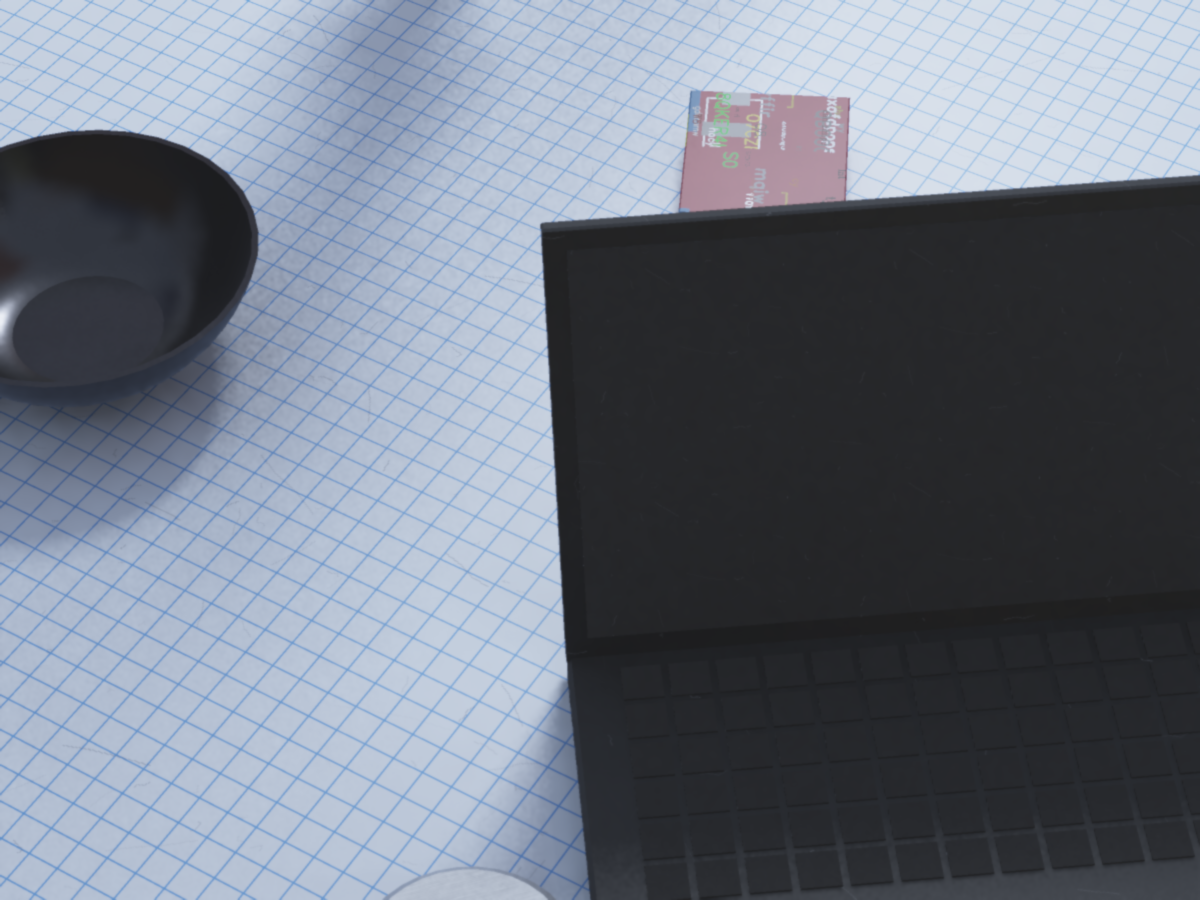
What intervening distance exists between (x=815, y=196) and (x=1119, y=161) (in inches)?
6.21

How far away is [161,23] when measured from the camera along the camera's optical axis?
1.457 m

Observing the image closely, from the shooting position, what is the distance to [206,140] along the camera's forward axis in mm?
1398

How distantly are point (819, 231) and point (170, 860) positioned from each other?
344 millimetres

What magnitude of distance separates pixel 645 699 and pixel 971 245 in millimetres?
220

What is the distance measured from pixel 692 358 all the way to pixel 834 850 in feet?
0.633

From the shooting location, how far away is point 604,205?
53.65 inches

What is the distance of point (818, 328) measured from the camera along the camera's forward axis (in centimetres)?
110.6

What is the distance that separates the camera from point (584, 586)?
1.151 meters

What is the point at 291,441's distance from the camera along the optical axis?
1264mm

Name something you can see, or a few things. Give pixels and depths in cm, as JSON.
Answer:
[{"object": "laptop", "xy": [884, 544], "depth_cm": 115.3}]

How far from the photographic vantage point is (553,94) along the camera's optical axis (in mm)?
1417

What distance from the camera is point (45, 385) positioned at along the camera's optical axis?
121.9 centimetres

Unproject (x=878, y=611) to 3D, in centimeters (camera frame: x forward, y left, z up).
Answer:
(116.7, -11.1, -6.4)

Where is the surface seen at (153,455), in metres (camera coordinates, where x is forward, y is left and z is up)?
(1.260, 0.192, -0.002)

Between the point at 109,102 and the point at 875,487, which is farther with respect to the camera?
the point at 109,102

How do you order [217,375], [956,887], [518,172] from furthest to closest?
1. [518,172]
2. [217,375]
3. [956,887]
